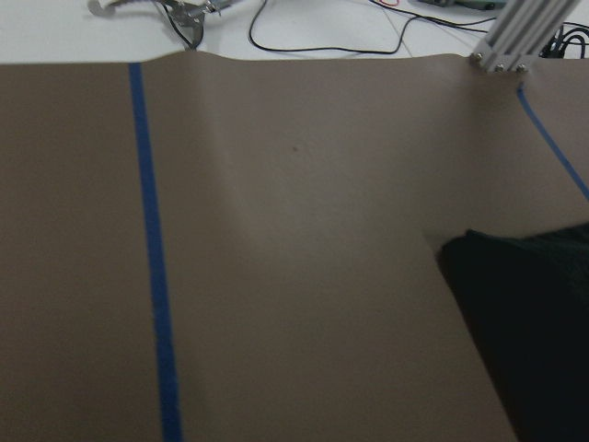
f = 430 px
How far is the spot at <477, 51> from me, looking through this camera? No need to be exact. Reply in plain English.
The depth is 48cm.

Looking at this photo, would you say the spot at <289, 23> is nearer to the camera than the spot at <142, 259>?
no

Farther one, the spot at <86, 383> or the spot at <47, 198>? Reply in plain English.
Looks like the spot at <47, 198>.

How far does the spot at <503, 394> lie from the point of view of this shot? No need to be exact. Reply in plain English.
Estimated at 28cm.

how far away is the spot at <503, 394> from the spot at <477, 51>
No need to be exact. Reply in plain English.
It comes to 37cm.

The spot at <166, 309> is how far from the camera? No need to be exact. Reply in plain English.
The camera is 27cm from the spot at <166, 309>.

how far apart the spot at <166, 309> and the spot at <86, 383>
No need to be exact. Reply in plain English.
approx 6cm

